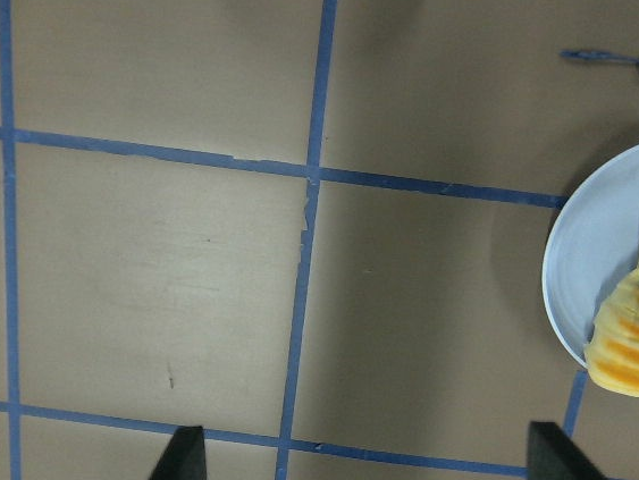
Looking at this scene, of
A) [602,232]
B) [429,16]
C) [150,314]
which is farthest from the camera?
[150,314]

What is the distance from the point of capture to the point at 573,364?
1.434 ft

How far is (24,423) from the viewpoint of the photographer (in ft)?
1.543

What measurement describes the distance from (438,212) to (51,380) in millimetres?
362

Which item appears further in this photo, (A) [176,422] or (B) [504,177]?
(A) [176,422]

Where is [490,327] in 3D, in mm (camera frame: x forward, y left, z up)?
(433, -142, -72)

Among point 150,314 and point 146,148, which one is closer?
point 146,148

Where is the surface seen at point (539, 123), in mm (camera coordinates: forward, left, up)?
(395, -166, 88)

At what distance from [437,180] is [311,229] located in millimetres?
106

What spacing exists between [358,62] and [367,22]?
1.14 inches

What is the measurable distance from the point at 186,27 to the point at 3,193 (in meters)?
0.199

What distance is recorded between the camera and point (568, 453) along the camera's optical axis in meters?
0.124

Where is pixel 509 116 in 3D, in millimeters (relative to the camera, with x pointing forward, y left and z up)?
(395, -143, 93)

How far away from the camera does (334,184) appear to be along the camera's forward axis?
1.350 feet

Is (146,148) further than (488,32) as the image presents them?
Yes

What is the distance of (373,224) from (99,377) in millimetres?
272

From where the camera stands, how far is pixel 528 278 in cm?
42.2

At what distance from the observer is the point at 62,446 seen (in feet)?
1.555

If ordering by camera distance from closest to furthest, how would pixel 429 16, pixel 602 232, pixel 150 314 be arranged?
pixel 429 16
pixel 602 232
pixel 150 314

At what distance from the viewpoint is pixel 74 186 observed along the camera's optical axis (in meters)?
0.420

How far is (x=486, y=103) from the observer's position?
39.3cm

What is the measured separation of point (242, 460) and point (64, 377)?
0.566 feet

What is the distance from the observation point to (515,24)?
380 mm
